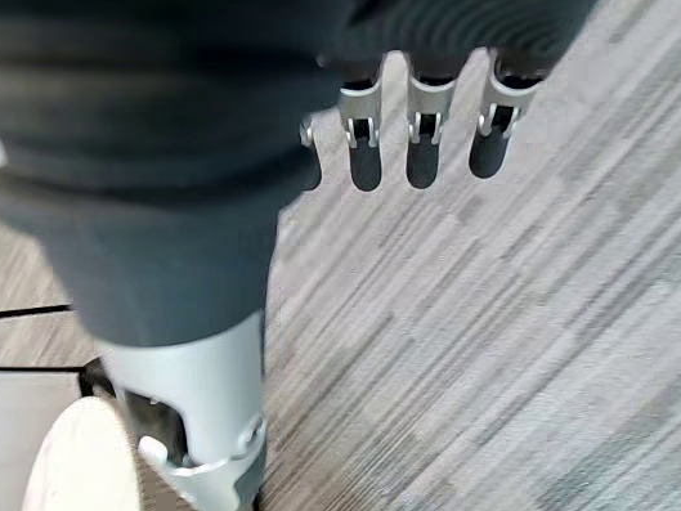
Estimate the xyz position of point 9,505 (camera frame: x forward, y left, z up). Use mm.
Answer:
(1071, 885, -669)

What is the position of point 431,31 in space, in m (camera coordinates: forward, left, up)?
(0.070, -0.015, 0.038)

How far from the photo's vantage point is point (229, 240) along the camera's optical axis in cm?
6.2

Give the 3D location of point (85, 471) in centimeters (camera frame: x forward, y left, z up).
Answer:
(79.6, 50.1, -42.6)

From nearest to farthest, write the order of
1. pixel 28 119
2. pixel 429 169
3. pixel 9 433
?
1. pixel 28 119
2. pixel 429 169
3. pixel 9 433

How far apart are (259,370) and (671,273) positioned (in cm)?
62.9

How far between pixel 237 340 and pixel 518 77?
0.349ft

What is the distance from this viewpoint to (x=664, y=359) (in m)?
0.51

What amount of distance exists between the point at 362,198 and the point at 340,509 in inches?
23.00

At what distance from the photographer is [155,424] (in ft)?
0.26

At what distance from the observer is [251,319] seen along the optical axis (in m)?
0.07

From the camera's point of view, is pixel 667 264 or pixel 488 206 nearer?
pixel 667 264

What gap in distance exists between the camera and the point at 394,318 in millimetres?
737

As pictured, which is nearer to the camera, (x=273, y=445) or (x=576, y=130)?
(x=576, y=130)

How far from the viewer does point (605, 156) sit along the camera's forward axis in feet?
1.97

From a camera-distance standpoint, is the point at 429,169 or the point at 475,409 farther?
the point at 475,409

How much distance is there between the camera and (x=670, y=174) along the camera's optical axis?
1.812 ft

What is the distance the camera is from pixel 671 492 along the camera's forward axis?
0.47m

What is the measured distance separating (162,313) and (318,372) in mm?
773

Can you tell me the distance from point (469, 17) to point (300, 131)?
3.4cm

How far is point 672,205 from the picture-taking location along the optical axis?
54.3 centimetres

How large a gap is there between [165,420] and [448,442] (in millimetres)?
644

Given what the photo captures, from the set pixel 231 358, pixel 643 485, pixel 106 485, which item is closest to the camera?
pixel 231 358
